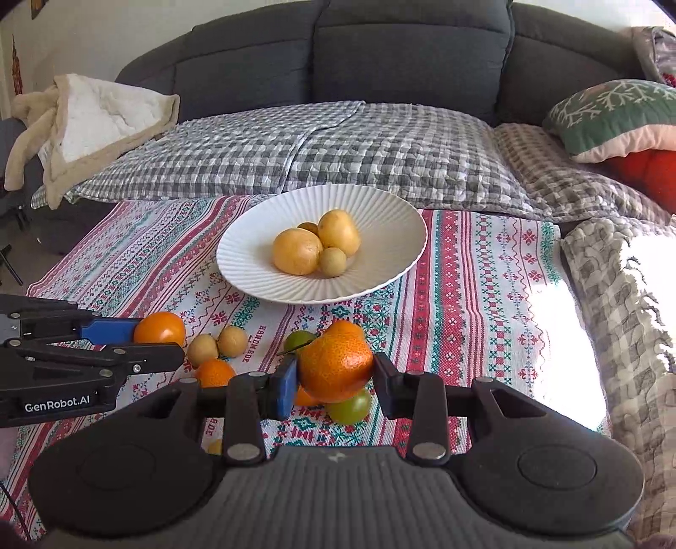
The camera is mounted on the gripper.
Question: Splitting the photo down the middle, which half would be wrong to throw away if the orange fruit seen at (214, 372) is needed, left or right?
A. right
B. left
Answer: B

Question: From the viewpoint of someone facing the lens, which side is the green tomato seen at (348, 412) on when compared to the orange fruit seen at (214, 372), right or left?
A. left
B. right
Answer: A

